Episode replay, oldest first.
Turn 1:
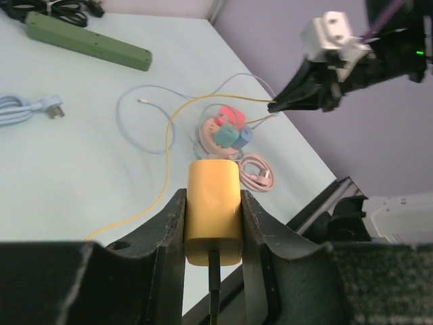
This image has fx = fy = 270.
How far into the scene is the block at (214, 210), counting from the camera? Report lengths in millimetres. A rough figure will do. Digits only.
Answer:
115
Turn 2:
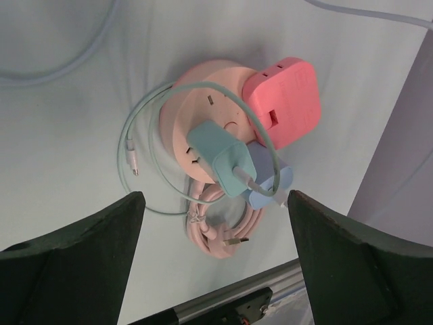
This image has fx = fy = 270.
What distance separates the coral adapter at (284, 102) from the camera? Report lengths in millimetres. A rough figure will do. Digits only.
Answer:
198
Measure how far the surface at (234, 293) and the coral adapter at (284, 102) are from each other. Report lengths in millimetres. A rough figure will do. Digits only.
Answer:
305
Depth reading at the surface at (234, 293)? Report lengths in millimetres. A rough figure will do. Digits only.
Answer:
387
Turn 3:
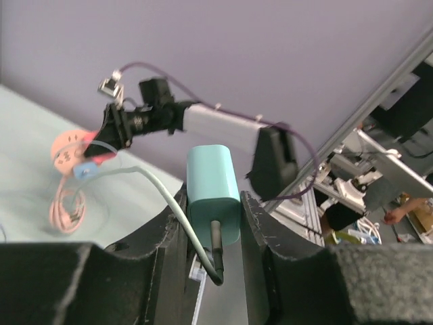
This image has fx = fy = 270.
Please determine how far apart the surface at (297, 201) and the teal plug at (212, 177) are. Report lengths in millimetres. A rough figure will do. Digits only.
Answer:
1116
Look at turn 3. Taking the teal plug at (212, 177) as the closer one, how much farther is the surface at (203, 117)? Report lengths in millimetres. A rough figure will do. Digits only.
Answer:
411
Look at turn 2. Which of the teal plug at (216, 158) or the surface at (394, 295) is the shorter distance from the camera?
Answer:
surface at (394, 295)
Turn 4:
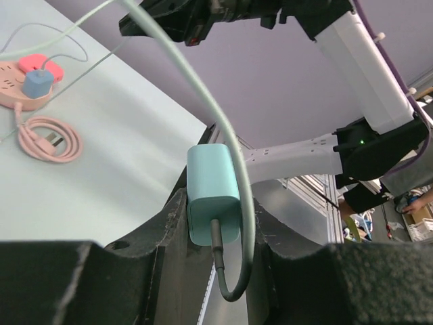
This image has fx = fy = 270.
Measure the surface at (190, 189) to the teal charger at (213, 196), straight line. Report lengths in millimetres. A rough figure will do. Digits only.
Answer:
15
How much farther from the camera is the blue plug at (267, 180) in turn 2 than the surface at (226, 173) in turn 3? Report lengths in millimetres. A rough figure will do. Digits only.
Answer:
59
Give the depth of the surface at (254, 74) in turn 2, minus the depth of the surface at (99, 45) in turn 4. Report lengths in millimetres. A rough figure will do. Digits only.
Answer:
-523
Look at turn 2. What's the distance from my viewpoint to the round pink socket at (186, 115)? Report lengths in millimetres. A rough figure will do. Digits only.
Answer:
194
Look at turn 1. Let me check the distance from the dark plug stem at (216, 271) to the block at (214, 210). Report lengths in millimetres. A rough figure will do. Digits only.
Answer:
26
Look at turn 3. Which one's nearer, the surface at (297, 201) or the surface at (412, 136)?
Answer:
surface at (412, 136)
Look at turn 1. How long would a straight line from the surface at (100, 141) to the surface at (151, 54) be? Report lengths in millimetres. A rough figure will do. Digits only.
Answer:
270
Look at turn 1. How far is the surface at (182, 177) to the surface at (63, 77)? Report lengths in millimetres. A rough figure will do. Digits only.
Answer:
304
